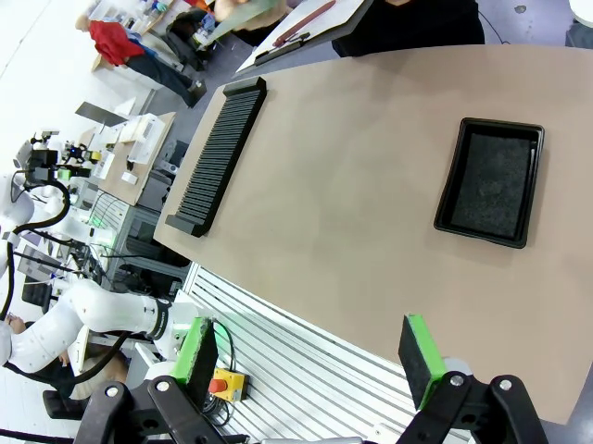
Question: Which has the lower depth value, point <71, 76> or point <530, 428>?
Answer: point <530, 428>

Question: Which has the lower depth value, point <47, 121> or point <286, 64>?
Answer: point <286, 64>

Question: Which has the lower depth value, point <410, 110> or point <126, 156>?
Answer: point <410, 110>

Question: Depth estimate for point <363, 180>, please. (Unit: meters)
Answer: roughly 0.60 m

